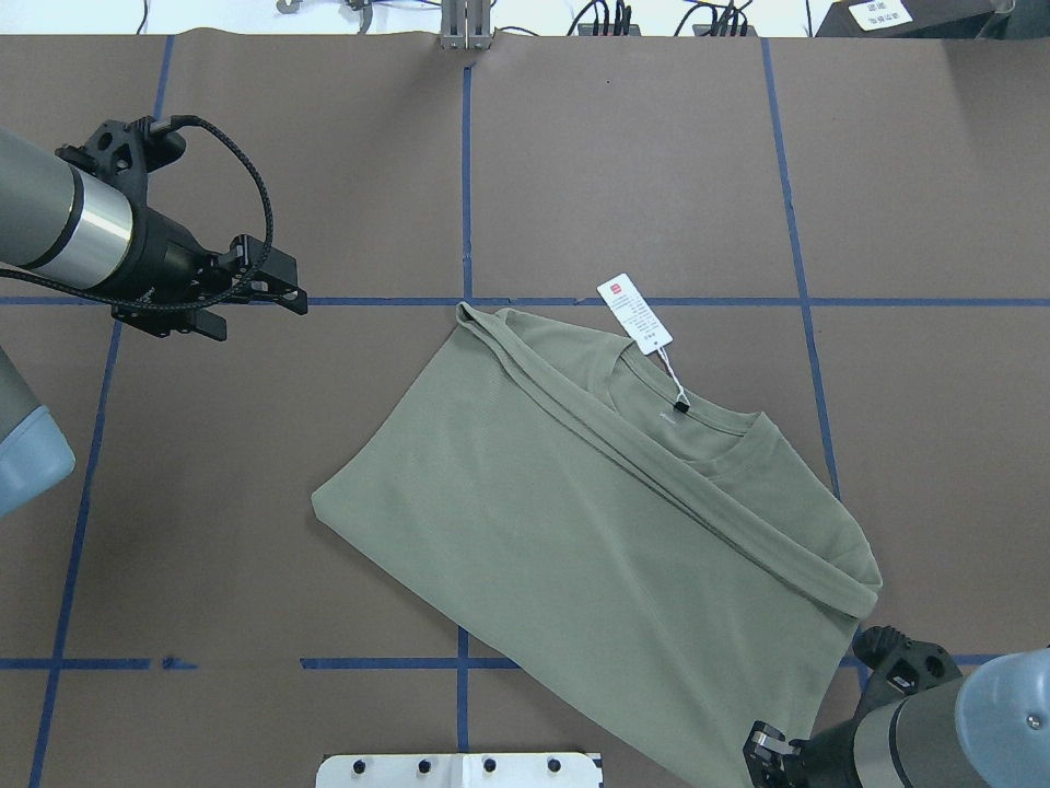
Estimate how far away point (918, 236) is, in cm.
93.5
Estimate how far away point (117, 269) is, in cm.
51.9
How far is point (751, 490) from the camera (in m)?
0.817
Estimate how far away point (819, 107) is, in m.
1.001
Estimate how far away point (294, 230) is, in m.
0.933
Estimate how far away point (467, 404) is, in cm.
83.7
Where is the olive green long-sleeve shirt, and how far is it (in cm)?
(677, 558), 78.9 cm
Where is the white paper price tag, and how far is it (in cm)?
(636, 316), 89.3 cm
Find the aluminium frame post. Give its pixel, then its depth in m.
(464, 24), 0.991 m
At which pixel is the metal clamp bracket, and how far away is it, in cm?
(364, 8), 119.0 cm
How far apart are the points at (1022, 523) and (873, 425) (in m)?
0.177
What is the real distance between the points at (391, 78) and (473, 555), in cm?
64.4
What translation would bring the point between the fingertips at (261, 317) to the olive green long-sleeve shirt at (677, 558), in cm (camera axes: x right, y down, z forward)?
39.9, 23.8, 10.3
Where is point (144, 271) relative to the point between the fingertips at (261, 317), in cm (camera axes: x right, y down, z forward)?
-3.6, -1.7, -15.5
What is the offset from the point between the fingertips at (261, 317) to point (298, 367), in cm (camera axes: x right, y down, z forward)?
-1.1, 3.8, 17.9
